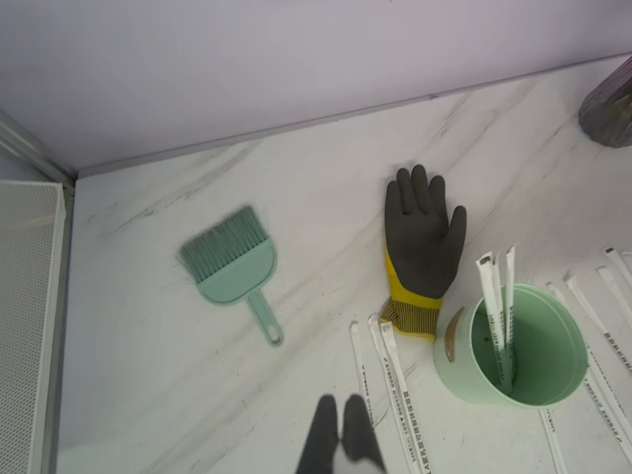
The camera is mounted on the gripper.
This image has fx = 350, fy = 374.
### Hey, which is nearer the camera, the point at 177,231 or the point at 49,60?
point at 49,60

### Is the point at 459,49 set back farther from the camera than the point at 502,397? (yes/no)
Yes.

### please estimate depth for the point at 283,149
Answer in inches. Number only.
23.4

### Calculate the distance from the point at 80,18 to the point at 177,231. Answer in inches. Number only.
10.8

